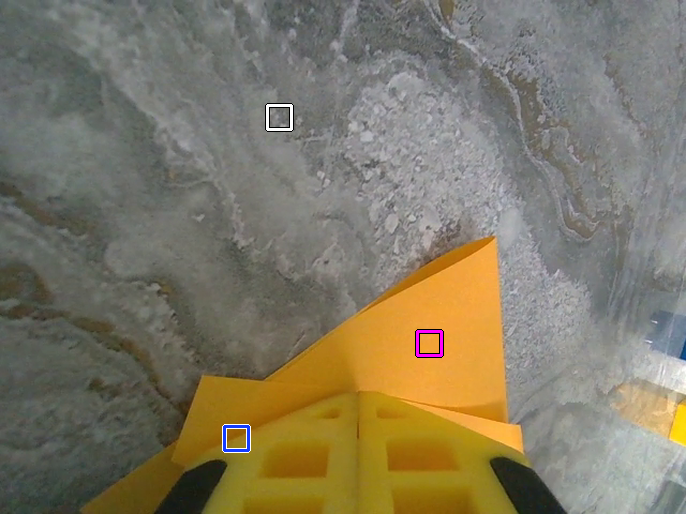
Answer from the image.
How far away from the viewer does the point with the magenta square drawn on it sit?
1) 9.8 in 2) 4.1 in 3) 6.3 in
2
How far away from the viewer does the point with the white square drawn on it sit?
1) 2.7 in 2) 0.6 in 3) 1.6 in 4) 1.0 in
1
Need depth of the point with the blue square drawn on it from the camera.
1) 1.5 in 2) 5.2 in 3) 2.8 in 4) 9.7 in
3
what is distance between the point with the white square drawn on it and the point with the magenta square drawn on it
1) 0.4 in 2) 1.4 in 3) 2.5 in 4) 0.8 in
3
